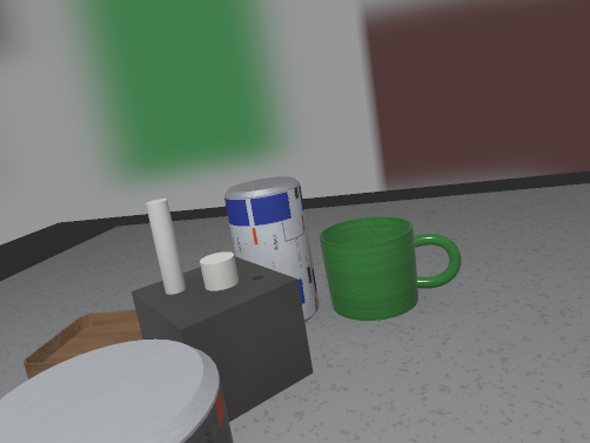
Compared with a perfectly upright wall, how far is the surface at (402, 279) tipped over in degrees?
approx. 2 degrees
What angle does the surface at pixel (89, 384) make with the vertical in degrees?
approx. 90 degrees
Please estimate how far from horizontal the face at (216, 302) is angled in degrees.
approx. 0 degrees
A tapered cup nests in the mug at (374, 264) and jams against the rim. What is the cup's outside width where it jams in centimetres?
approx. 7.9 centimeters
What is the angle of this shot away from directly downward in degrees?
approx. 76 degrees
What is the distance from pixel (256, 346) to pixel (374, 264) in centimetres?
approx. 12.3 centimeters
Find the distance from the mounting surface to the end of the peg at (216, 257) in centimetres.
approx. 1.9 centimeters
